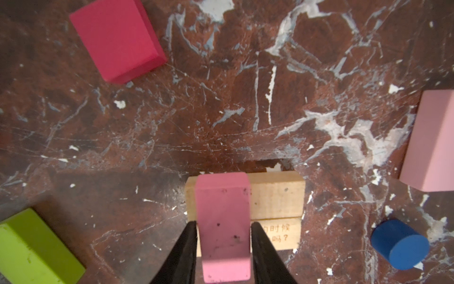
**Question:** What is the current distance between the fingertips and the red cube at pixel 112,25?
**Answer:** That's about 11.6 centimetres.

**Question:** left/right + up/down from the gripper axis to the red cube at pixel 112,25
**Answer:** It's 5.2 centimetres left and 10.0 centimetres up.

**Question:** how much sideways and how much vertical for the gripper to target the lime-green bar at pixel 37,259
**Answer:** You'd go 12.3 centimetres left and 2.4 centimetres down.

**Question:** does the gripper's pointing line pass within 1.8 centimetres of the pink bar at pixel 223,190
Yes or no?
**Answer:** No.

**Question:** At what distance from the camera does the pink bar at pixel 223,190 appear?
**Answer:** Depth: 8.1 centimetres.

